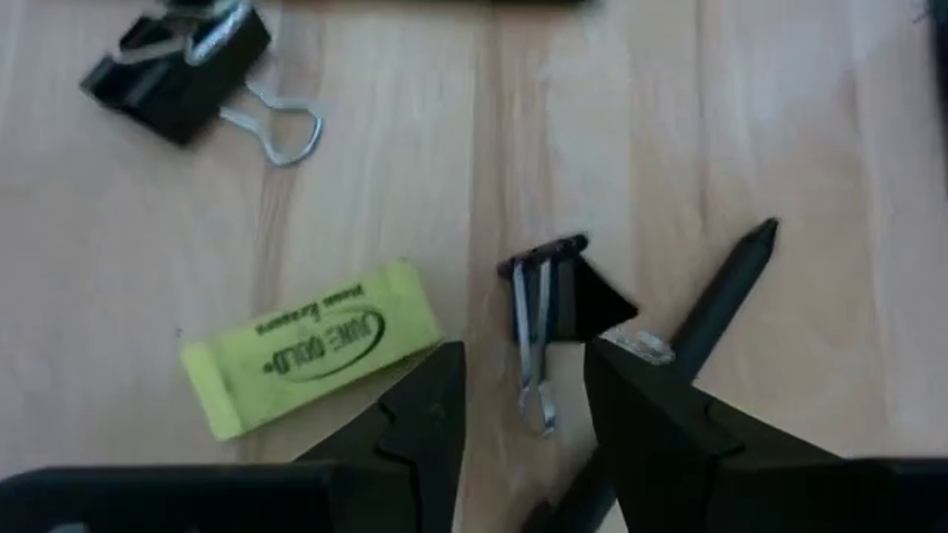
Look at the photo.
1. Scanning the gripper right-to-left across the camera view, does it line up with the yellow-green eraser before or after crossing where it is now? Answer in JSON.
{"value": "after"}
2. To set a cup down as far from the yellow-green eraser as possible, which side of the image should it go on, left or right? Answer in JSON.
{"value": "right"}
